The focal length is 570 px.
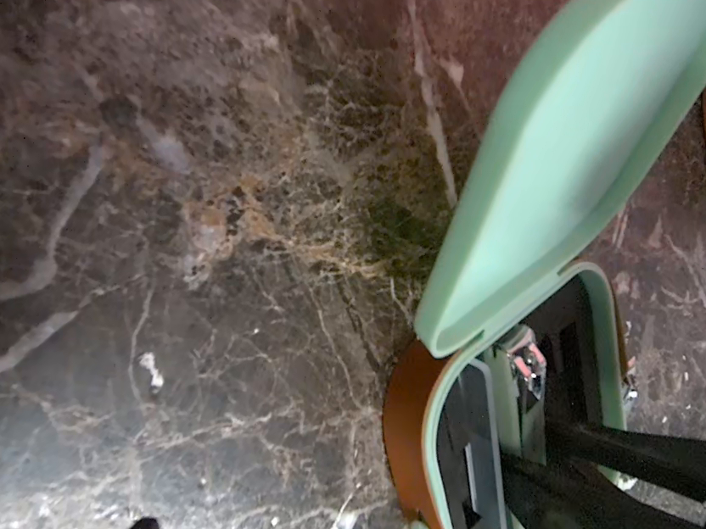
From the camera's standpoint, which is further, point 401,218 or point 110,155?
point 401,218

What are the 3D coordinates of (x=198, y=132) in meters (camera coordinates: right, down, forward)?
(-0.037, -0.030, 0.136)

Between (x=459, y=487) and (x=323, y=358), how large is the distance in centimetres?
6.6

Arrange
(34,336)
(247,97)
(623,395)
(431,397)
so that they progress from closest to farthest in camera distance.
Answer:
(34,336)
(247,97)
(431,397)
(623,395)

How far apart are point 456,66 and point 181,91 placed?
9.5cm

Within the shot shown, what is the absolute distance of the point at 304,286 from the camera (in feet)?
0.529

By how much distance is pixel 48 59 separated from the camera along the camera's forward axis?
0.115 m

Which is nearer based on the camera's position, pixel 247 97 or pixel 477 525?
pixel 247 97

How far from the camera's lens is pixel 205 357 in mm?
147

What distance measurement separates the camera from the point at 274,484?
6.52 inches

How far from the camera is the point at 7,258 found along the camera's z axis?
0.116m

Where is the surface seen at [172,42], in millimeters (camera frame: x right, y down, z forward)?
(-42, -49, 129)

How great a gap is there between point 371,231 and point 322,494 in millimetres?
76

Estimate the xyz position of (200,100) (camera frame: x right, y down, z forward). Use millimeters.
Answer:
(-37, -37, 135)

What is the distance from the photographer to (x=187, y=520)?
15.1 cm

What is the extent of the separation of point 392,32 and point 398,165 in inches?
1.47

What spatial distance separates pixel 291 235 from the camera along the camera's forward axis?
0.513ft

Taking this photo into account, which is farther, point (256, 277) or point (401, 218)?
point (401, 218)

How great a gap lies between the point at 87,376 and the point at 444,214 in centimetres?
11.7

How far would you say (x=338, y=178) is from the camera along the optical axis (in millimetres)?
163

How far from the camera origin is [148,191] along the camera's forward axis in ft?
0.430

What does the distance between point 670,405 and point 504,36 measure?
23.1 cm

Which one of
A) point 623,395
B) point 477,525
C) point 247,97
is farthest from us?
point 623,395
